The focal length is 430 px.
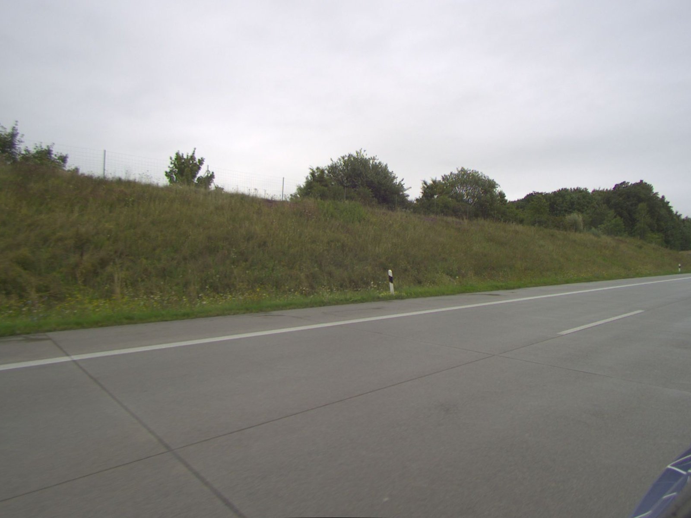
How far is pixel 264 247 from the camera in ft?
63.4

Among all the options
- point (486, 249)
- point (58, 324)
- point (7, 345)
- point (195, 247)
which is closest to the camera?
point (7, 345)

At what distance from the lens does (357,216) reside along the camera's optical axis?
28450mm

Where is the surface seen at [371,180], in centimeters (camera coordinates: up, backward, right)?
(654, -3702, 228)

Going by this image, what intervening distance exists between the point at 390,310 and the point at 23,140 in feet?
87.0

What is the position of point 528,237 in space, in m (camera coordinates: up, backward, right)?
(2.07, -43.43, 18.42)

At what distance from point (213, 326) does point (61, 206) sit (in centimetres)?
1122

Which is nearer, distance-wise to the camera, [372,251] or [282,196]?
[372,251]

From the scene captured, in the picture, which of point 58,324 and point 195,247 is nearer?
point 58,324

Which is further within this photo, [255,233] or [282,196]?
[282,196]

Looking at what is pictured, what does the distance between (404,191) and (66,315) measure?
33252 mm

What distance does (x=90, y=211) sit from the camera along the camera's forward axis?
16316mm

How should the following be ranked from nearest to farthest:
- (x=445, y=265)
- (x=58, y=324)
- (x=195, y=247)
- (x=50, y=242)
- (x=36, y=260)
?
(x=58, y=324) → (x=36, y=260) → (x=50, y=242) → (x=195, y=247) → (x=445, y=265)

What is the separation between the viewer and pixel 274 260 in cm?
1817

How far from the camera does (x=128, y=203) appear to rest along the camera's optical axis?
61.0 feet

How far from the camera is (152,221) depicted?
1790 cm

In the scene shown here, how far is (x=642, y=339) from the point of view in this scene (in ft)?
26.0

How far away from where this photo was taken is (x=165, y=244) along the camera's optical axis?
16519mm

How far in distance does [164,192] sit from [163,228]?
4489 millimetres

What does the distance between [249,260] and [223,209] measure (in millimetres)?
5272

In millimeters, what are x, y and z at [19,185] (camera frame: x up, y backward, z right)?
(2726, -16344, -12635)

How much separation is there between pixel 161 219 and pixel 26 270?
6.11m

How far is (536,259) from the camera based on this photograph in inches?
1385
